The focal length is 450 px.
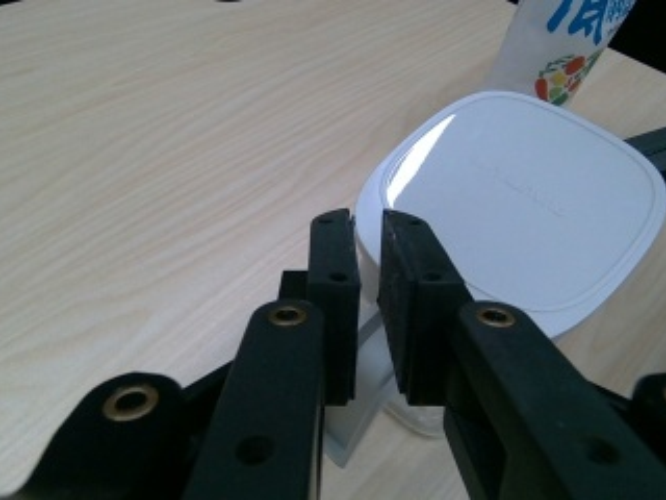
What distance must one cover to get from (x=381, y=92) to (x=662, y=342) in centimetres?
26.2

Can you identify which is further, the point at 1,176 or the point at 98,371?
the point at 1,176

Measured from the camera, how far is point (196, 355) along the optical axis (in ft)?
0.726

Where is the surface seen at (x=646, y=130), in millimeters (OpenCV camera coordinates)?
(265, -101, 377)

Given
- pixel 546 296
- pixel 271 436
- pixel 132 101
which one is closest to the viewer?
pixel 271 436

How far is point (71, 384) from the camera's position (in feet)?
0.680

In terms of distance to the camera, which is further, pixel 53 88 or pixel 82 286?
pixel 53 88

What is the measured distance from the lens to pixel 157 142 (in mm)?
312

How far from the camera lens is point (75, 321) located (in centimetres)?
22.6

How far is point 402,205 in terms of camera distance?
12.7 centimetres

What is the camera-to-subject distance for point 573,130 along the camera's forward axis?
138 mm

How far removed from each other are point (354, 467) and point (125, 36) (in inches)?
15.34

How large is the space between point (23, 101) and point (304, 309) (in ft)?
1.160

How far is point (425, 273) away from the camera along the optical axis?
8.2cm

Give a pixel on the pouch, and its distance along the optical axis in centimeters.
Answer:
(571, 40), 26.3 centimeters

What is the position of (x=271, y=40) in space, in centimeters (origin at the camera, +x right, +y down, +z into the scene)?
(-5.5, -18.8, 40.6)

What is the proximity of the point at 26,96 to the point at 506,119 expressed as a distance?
0.343m

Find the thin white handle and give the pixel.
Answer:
[352, 415]

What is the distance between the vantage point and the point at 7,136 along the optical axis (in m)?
0.302

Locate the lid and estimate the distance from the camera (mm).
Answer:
[519, 196], 126 mm
